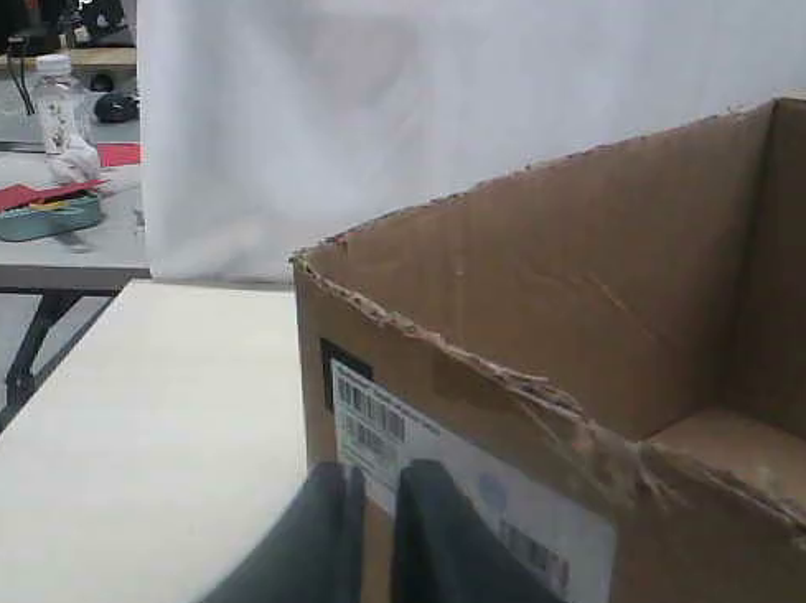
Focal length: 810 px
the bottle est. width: 68 millimetres
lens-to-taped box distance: 438 millimetres
